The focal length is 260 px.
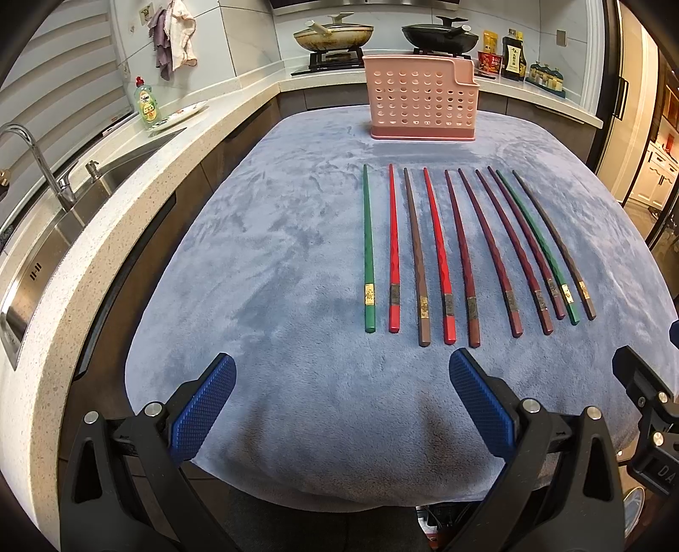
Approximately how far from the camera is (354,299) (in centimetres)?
20.4

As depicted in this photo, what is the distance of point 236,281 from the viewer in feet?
0.76

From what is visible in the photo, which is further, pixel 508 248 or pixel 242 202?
pixel 242 202

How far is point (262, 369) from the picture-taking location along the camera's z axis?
0.18 m

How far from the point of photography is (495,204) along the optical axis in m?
0.25

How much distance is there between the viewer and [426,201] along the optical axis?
0.888 ft

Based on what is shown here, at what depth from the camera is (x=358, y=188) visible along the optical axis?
0.985 ft

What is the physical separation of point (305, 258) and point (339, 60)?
1.01 meters

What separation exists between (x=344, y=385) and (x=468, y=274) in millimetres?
131

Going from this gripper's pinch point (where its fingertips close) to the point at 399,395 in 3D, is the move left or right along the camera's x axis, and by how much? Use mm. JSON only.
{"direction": "right", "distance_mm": 38}

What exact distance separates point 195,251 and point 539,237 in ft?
1.25

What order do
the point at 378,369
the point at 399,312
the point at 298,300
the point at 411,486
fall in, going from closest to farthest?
the point at 411,486
the point at 378,369
the point at 399,312
the point at 298,300

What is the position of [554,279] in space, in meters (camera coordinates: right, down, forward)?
(0.202, 0.004, 0.185)

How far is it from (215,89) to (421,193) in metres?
0.86

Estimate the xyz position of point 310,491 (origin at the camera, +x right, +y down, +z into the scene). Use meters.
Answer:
(-0.019, 0.133, 0.119)

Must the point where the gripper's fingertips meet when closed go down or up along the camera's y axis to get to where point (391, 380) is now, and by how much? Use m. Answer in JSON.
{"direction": "down", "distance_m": 0.034}

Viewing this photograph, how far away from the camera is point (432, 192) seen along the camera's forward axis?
0.917ft

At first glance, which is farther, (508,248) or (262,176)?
(262,176)

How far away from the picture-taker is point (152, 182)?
27.3 centimetres

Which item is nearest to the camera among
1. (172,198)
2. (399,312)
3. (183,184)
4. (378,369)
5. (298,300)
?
(378,369)

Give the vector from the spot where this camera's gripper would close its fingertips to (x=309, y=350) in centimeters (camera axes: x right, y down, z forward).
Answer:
(-2.2, 1.9, 5.2)

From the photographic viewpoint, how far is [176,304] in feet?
0.74

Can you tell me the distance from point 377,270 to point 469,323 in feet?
0.29

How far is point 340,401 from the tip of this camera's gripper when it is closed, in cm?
5.3

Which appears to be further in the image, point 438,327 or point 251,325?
point 251,325

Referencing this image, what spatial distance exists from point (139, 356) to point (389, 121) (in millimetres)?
464

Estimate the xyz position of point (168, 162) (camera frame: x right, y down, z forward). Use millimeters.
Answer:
(-258, -169, 303)
